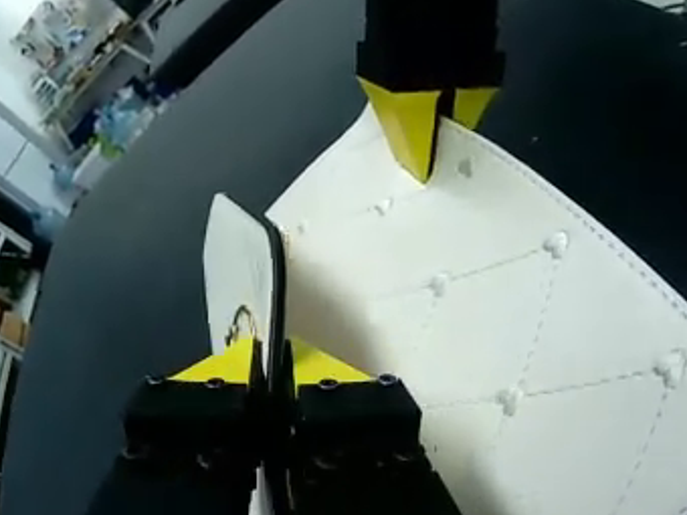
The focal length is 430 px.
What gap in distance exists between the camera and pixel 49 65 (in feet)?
12.224

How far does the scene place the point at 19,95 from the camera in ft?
11.636

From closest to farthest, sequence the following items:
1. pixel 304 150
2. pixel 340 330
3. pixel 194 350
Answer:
1. pixel 340 330
2. pixel 194 350
3. pixel 304 150

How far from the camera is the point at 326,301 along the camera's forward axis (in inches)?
6.11

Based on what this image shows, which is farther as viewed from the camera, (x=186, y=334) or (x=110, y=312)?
(x=110, y=312)

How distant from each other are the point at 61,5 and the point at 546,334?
5.345m

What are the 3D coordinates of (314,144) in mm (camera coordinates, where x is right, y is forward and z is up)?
(-20, 298, 81)

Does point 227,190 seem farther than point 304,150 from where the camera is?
Yes

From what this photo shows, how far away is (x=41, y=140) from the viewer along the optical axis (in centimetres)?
362.6

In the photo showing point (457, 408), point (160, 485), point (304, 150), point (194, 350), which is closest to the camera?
point (160, 485)

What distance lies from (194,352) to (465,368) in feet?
0.632

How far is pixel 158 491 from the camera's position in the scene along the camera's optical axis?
63 millimetres

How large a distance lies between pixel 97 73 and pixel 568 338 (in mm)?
4827

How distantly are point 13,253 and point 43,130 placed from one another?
1.639 meters

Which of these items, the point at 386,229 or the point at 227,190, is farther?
the point at 227,190

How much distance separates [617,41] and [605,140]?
7.1cm

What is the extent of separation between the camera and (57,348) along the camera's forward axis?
38.8 cm

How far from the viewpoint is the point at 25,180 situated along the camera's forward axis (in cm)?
317.6

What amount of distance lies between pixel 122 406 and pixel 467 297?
0.260 metres

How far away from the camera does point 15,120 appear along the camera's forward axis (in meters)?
3.410

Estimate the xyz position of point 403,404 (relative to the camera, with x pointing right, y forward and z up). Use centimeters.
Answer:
(1.3, 8.3, -3.0)

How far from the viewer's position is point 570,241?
10.9 centimetres

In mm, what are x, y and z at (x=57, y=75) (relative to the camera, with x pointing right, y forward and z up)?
(-3255, 3777, 2022)
